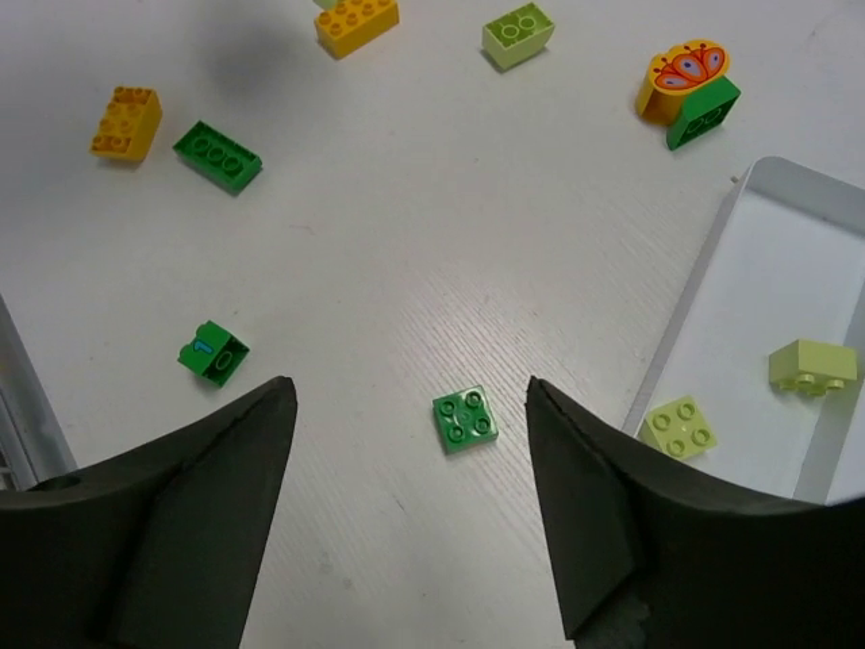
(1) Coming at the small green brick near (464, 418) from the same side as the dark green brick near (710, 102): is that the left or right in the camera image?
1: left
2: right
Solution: 2
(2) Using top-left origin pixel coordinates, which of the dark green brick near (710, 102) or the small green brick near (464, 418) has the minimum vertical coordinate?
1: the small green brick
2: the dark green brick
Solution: 2
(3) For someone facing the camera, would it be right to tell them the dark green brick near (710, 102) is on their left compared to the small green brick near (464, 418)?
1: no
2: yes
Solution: 2
